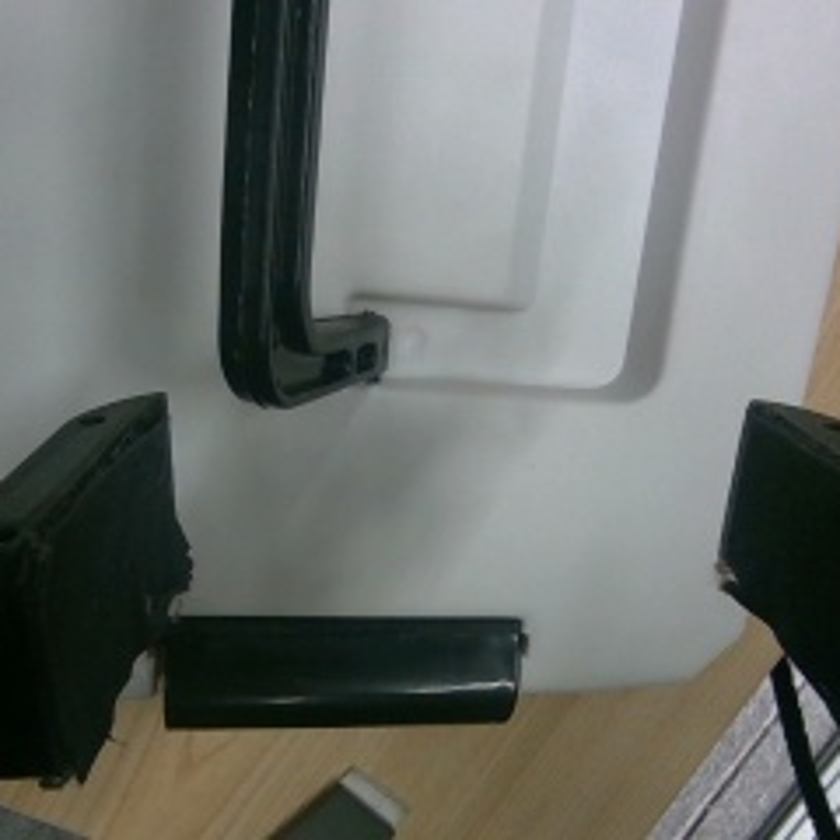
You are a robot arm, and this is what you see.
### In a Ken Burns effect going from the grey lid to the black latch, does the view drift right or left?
Right.

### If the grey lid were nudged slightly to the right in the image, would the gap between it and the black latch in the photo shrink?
Yes.

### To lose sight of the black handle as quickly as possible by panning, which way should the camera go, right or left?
Right.

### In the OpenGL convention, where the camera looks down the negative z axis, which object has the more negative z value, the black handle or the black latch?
The black latch.

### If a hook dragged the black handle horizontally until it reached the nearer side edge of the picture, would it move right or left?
Left.

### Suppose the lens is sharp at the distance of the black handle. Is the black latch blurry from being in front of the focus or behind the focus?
Behind the focus.

